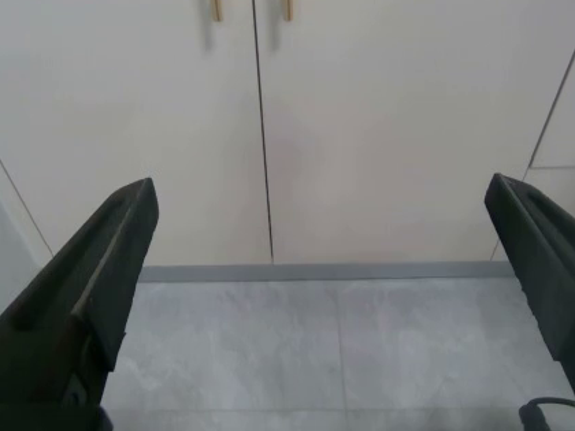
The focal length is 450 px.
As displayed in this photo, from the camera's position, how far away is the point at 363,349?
87.0cm

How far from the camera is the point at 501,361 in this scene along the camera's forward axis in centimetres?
84.3

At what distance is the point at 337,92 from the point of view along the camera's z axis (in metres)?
0.615

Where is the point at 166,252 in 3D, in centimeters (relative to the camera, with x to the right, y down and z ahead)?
(-22.8, 6.9, 84.3)

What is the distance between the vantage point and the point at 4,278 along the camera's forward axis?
745 mm

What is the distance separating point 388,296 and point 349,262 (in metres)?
0.143

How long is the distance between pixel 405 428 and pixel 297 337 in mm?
258

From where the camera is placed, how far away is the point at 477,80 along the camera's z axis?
0.606 m

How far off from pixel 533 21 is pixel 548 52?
0.056 metres

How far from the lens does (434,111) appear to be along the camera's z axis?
2.099ft

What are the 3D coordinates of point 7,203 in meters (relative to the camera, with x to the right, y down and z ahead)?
(-0.468, -0.021, 0.739)

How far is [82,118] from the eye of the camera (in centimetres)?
63.3

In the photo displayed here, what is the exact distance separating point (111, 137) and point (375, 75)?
0.394 metres

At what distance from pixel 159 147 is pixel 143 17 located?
0.640ft

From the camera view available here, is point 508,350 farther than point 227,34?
Yes

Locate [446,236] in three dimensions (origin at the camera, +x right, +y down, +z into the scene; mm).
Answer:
(304, 38, 835)

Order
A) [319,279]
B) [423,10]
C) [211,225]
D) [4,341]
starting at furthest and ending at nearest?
[319,279], [211,225], [423,10], [4,341]

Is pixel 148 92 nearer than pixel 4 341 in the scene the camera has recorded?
No

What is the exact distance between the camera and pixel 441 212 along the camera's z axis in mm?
789

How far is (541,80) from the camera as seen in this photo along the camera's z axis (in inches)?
23.95

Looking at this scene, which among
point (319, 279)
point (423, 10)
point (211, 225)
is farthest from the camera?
point (319, 279)

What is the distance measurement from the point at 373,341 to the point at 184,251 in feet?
1.353

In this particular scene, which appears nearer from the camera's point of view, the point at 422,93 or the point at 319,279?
the point at 422,93
